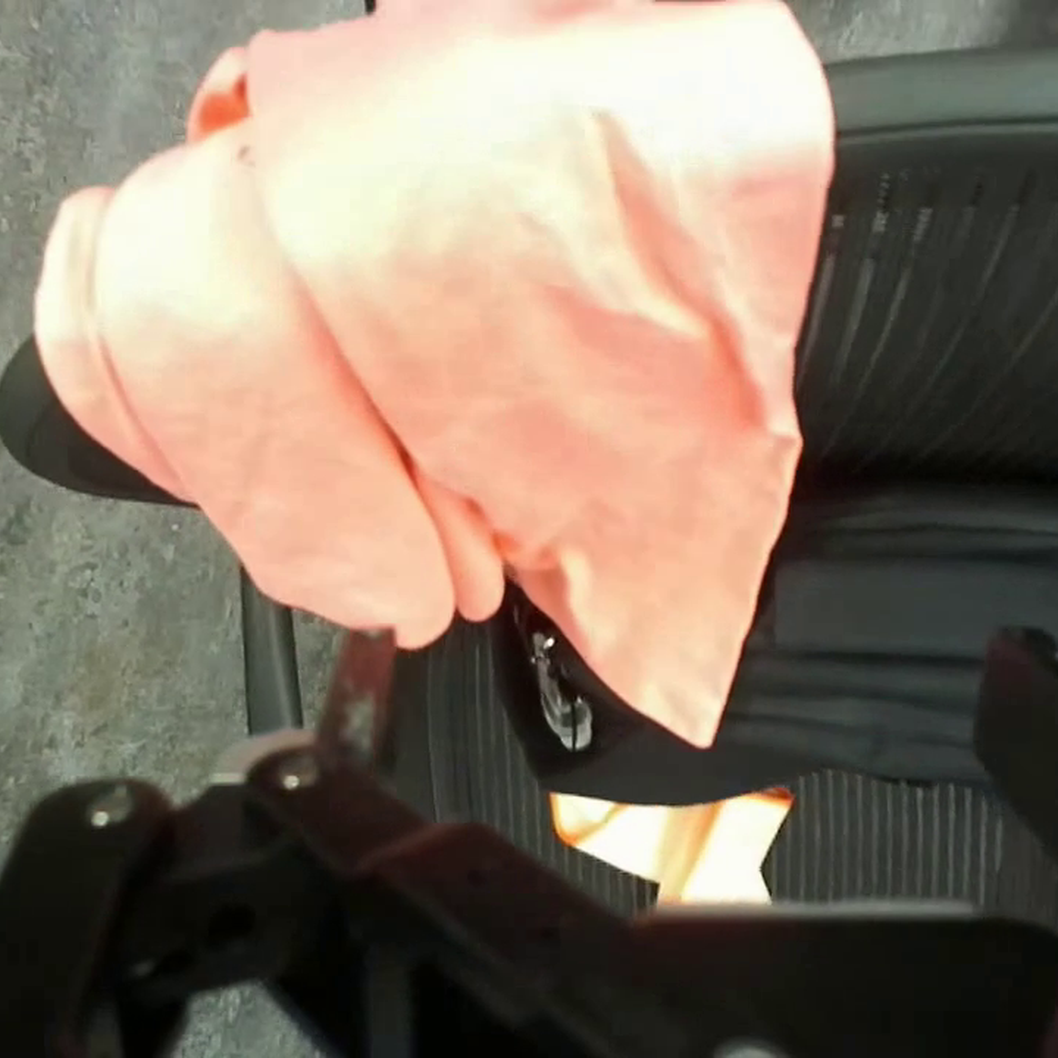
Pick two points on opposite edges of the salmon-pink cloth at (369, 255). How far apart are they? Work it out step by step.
Real span ≈ 18.2 cm
Endpoints: (128, 178), (791, 390)
Apparent span = √((791 - 128)² + (390 - 178)²) = 696 px
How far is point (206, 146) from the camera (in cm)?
26.4
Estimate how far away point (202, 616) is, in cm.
137.5
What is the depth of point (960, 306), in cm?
28.5
